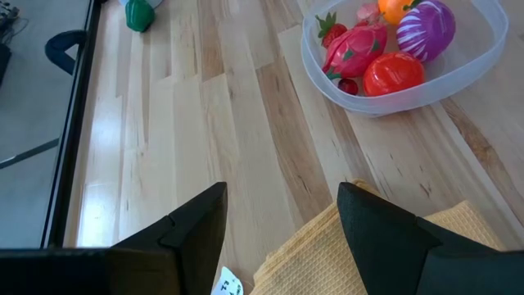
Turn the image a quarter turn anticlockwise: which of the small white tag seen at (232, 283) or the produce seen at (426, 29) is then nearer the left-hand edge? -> the produce
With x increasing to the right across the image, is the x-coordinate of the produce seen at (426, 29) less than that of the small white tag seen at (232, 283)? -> no
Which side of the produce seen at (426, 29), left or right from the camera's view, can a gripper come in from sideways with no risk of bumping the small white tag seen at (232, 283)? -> right
